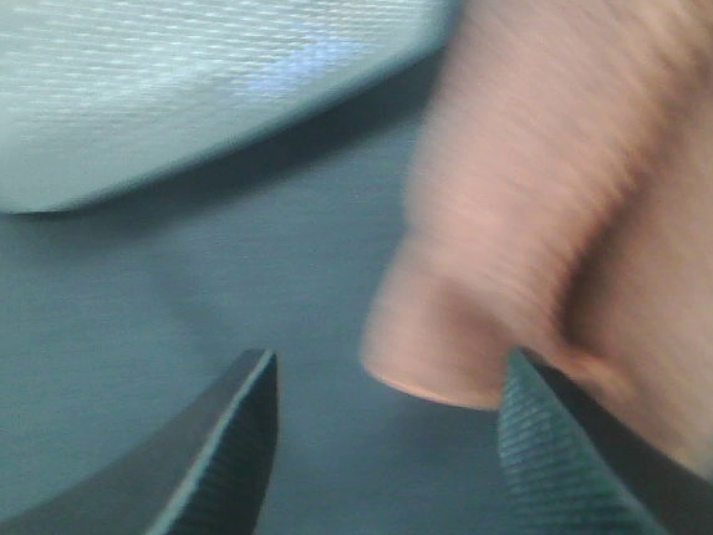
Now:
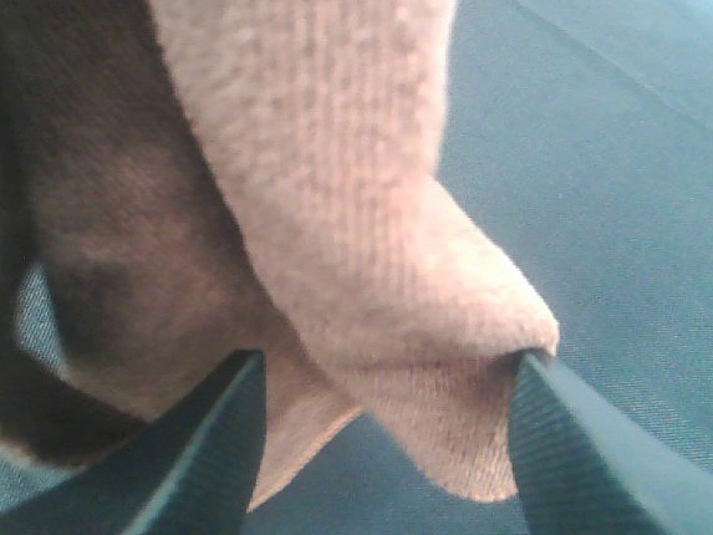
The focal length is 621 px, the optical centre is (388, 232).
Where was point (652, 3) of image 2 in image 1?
out of view
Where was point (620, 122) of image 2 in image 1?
out of view
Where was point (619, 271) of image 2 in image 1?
out of view
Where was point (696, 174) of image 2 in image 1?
out of view
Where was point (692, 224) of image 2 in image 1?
out of view
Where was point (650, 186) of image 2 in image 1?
out of view
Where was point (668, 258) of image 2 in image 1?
out of view
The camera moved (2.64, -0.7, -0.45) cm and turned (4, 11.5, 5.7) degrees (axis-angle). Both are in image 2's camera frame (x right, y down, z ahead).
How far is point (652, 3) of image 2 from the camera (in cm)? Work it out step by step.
Same point in image 1: out of view, so can't triangulate
Depth by eye ≈ 61.6 cm
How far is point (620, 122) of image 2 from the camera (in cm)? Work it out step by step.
Same point in image 1: out of view, so can't triangulate
Depth by eye ≈ 48.9 cm
